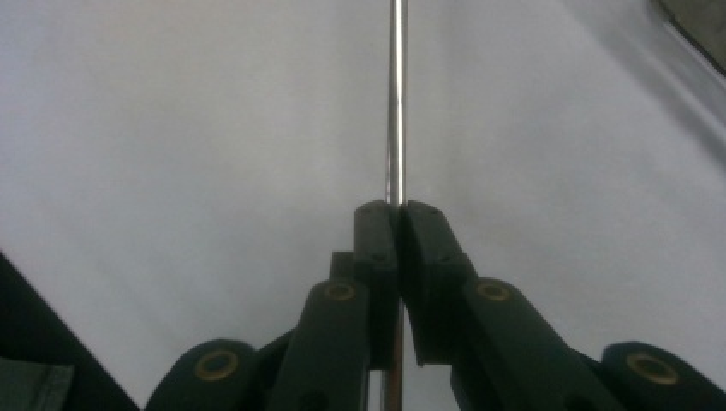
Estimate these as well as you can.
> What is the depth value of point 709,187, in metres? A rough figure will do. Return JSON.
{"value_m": 0.14}
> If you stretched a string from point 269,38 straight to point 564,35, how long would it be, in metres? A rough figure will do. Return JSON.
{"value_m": 0.11}
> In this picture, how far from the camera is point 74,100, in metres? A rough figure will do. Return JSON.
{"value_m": 0.14}
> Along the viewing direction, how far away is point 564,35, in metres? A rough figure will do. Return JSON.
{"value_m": 0.14}
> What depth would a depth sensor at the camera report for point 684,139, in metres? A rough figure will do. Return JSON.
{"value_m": 0.14}
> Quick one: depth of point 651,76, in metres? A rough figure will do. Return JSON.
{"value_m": 0.14}
